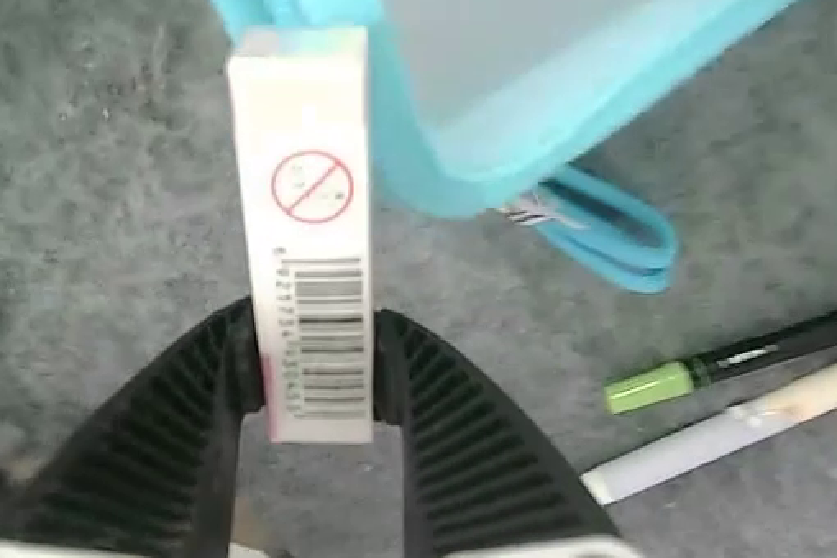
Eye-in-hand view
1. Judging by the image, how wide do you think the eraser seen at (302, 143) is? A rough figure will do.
Probably around 2 cm.
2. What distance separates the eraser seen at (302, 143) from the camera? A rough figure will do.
Roughly 10 cm from the viewpoint.
